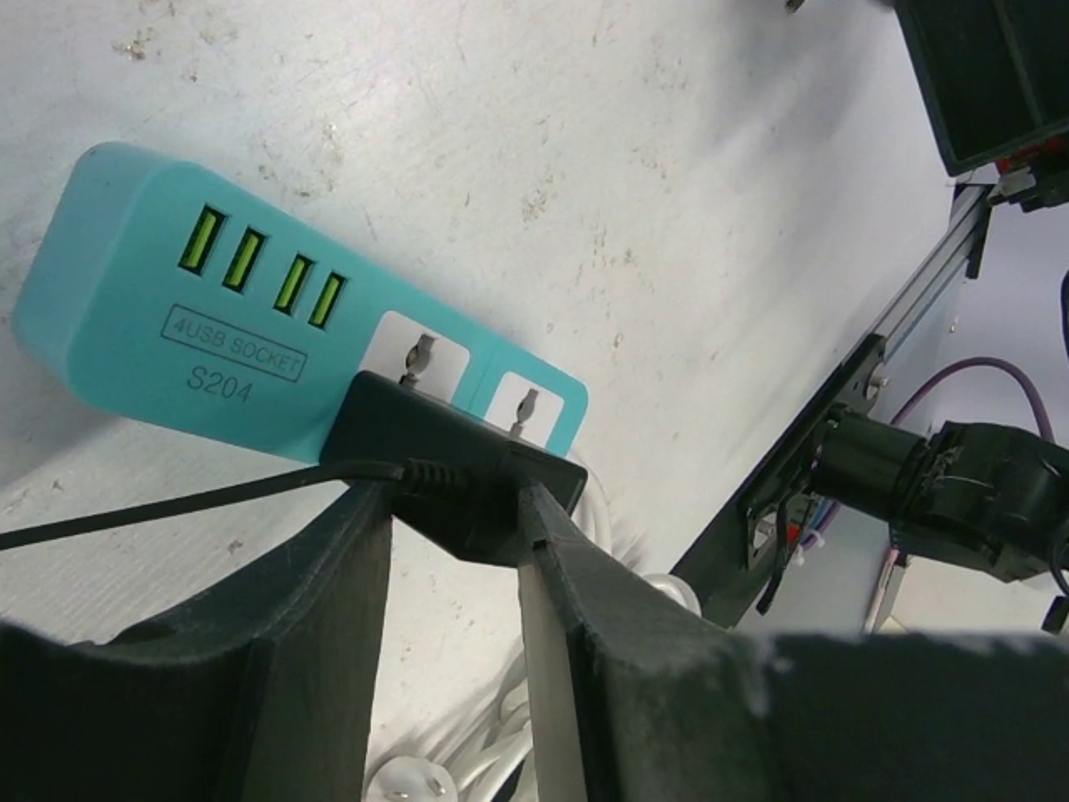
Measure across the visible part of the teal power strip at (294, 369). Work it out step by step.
Real size ≈ 4.8 cm
Opposite edges: (260, 450), (347, 249)
Apparent size = √((347 - 260)² + (450 - 249)²) = 219 px
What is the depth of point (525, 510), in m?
0.122
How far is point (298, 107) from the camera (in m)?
0.170
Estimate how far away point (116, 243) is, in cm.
12.6
